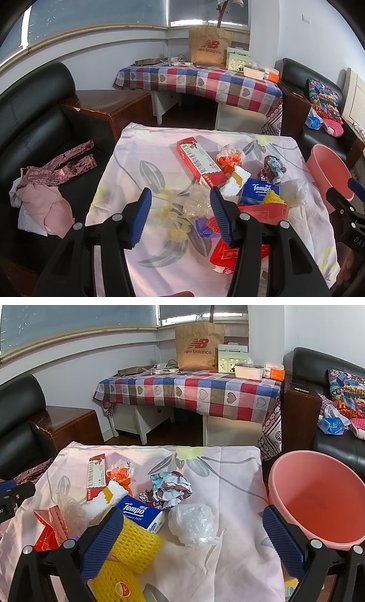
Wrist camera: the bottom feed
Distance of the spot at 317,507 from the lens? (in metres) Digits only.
0.310
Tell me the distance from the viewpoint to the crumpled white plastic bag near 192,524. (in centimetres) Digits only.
18.8
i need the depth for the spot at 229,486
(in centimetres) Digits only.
28.6
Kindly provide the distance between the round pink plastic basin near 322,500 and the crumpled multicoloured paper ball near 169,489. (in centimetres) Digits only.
35.6
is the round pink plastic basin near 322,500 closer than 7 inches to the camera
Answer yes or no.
No
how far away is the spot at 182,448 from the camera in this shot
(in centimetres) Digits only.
35.9
